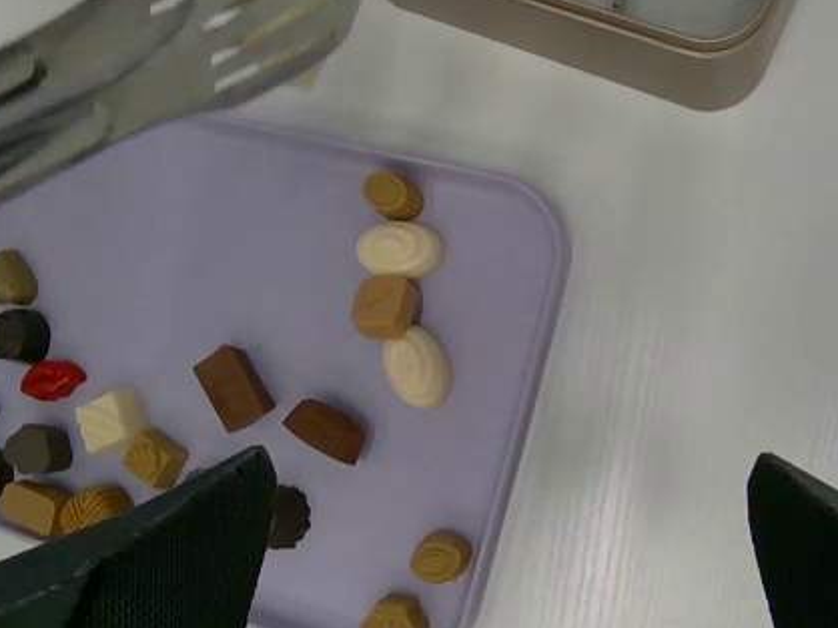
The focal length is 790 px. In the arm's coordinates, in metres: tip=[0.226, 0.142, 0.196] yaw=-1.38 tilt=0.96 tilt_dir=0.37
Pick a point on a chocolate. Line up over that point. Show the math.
Chocolate: at (19, 336)
Where the gripper would land: (625, 446)
Error right in the picture ≈ -0.291 m
Error up in the picture ≈ 0.050 m
Picture right, in the arm's axes = (cos(yaw), sin(yaw)) = (cos(-1.38), sin(-1.38)) = (0.190, -0.982)
Picture up, in the arm's axes = (-sin(yaw), cos(yaw)) = (0.982, 0.190)
Move = error right · picture right + error up · picture up = -0.291 · (0.190, -0.982) + 0.050 · (0.982, 0.190) = (-0.006, 0.295) m
New position = tip + move = (0.226, 0.142) + (-0.006, 0.295) = (0.220, 0.437) m
Distance to move = √((-0.006)² + 0.295²) = 0.295 m
Lined up before the move (within 0.02 m)? 0.295 ≥ 0.02, so no
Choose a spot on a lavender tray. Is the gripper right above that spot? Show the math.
Lavender tray: at (209, 233)
Where the gripper would land: (625, 446)
Error right in the picture ≈ -0.196 m
Error up in the picture ≈ 0.098 m
Picture right, in the arm's axes = (cos(yaw), sin(yaw)) = (cos(-1.38), sin(-1.38)) = (0.190, -0.982)
Picture up, in the arm's axes = (-sin(yaw), cos(yaw)) = (0.982, 0.190)
Move = error right · picture right + error up · picture up = -0.196 · (0.190, -0.982) + 0.098 · (0.982, 0.190) = (0.059, 0.211) m
New position = tip + move = (0.226, 0.142) + (0.059, 0.211) = (0.285, 0.353) m
Distance to move = √(0.059² + 0.211²) = 0.219 m
Lined up (within 0.02 m)? 0.219 ≥ 0.02, so no
